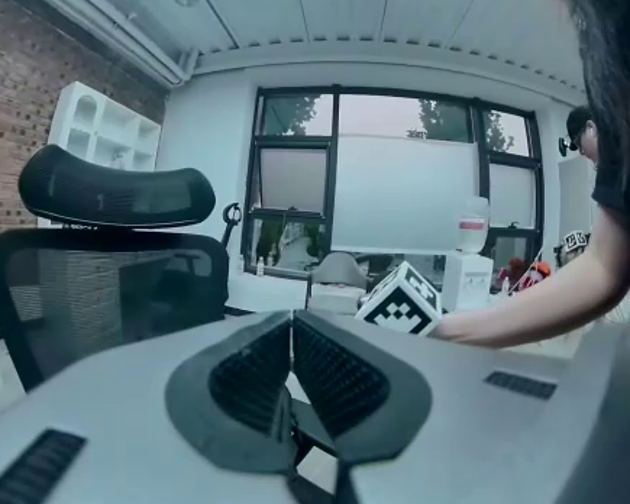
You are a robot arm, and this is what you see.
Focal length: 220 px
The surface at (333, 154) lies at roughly 6.9 ft from the camera.
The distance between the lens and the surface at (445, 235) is 7.3 ft.
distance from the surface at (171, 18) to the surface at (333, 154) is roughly 7.1 ft
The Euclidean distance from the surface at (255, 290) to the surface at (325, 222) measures 3.2 ft.
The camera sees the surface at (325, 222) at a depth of 7.3 ft.
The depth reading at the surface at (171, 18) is 3.3 ft.
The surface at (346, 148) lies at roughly 7.0 ft from the camera.
